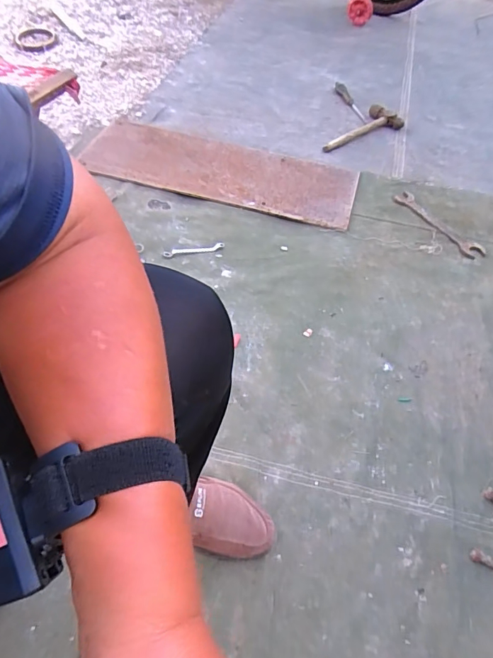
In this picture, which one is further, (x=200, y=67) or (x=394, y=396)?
(x=200, y=67)

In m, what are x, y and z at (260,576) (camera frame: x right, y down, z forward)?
(0.020, 0.357, 0.639)

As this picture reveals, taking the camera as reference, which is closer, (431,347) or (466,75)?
(431,347)

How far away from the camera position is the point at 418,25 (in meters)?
1.60

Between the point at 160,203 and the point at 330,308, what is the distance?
527 millimetres

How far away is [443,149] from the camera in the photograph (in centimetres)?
126.0

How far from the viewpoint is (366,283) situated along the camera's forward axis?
3.220 ft

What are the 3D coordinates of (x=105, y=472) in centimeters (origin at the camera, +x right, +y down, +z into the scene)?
(-6.5, 6.6, 20.3)

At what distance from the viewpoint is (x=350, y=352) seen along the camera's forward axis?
873 millimetres

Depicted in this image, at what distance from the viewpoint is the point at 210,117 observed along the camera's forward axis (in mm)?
1410

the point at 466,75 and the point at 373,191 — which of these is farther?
the point at 466,75

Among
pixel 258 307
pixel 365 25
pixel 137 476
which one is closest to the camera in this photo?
pixel 137 476

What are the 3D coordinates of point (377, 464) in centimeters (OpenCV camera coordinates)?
(21.9, 22.5, 74.2)

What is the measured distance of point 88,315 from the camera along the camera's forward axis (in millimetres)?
226

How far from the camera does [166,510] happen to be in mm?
202

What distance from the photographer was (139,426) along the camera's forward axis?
0.711 feet

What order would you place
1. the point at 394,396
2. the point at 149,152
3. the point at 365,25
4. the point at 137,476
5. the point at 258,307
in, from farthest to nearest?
the point at 365,25
the point at 149,152
the point at 258,307
the point at 394,396
the point at 137,476

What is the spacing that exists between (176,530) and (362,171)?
117.7 centimetres

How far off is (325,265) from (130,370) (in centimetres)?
83.6

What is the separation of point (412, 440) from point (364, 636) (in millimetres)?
303

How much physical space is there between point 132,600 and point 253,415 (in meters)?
0.61

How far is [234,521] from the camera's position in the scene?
64.1 cm

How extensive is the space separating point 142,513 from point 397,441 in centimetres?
65.0
